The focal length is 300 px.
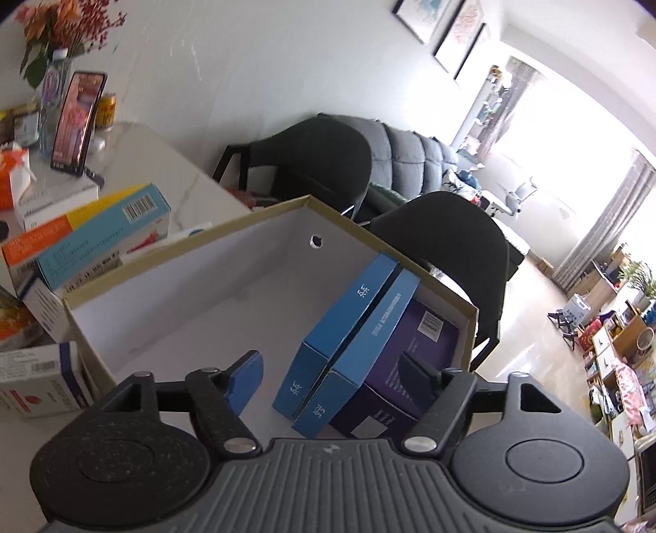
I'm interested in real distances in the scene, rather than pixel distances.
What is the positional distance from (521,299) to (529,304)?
0.414 feet

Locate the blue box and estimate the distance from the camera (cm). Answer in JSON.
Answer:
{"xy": [356, 342], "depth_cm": 22.4}

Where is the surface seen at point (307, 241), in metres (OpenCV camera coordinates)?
(-0.030, -0.055, 0.383)

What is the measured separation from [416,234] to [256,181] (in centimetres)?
71.8

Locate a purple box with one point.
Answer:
(414, 357)

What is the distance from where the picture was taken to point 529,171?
3.429 m

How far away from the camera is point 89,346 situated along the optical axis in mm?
127

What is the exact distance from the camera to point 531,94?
9.713 feet

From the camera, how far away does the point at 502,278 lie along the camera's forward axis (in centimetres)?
83.6

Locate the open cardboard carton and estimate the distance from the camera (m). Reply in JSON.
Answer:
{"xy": [185, 246], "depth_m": 0.228}

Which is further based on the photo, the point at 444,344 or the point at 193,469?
the point at 444,344

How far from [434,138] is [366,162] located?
1971 mm

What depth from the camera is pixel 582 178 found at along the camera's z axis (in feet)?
9.727

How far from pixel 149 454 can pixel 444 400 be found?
71mm

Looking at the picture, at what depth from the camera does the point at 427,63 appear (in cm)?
158.1

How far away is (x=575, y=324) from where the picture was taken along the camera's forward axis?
100.01 inches

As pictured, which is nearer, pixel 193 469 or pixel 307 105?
pixel 193 469

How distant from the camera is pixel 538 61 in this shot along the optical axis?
2.126 metres

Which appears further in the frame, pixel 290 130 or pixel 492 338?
pixel 290 130

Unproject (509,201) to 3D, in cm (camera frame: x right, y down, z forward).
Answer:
(236.8, -111.6, 350.1)
